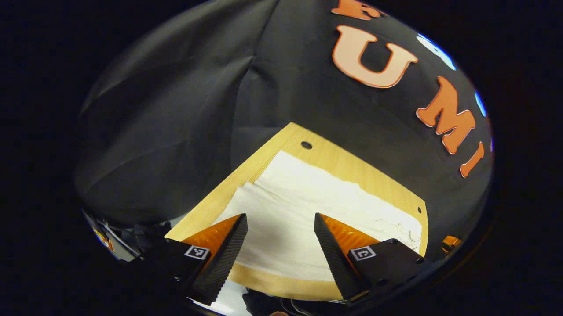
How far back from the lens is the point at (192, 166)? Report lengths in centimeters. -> roughly 59.5 cm
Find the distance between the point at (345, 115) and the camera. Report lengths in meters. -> roughly 0.524 m
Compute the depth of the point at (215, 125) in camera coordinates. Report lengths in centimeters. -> roughly 55.2 cm
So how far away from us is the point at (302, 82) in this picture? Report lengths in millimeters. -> roughly 494 mm
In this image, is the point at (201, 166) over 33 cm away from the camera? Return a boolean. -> true
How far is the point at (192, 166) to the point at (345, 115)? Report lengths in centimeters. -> roughly 75.6 cm
